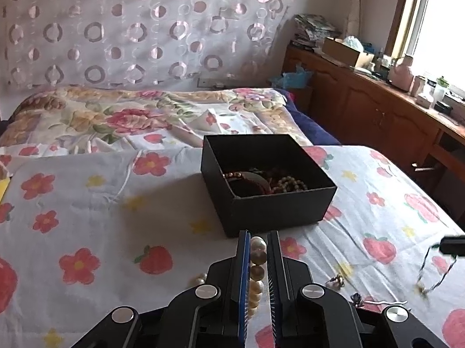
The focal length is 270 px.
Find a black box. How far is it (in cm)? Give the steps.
Position in the image: (226, 153)
Endpoints: (207, 188), (321, 168)
Size in the image = sqrt((321 - 207)^2 + (188 - 168)^2) = 116 px
True size: about 14.2 cm
Depth = focal length * true size / size in the image = 270 * 14.2 / 116 = 33.1 cm
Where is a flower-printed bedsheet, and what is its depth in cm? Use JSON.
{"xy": [89, 234], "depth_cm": 24.1}
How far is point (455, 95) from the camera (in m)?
1.412
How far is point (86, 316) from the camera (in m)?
0.170
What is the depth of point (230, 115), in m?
1.220
